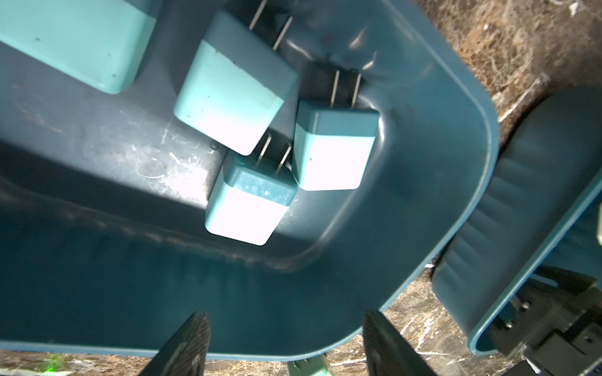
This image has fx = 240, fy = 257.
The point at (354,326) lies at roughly 15.1 cm from the camera.
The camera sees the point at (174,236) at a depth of 14.8 cm.
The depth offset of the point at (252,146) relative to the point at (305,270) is -7.1 cm.
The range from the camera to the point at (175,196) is 13.9 cm.
